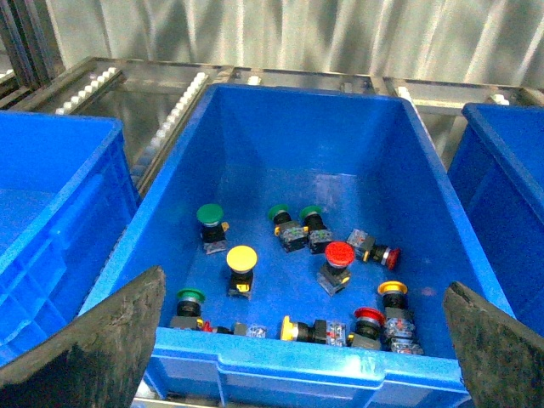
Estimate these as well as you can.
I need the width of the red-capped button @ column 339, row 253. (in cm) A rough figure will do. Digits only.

4

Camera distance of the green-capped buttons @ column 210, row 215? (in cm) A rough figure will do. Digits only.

51

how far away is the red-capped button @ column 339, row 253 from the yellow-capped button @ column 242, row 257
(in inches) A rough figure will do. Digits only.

5

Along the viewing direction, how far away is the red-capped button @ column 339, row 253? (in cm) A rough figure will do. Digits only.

45

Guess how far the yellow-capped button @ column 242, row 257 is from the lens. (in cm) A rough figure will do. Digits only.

45

